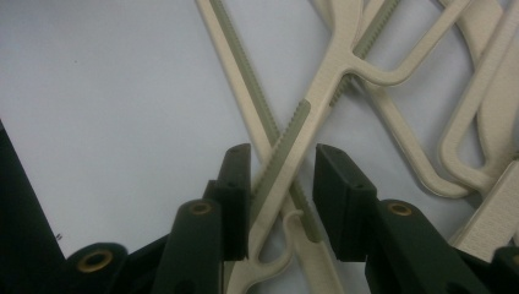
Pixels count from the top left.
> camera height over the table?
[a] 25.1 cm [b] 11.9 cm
b
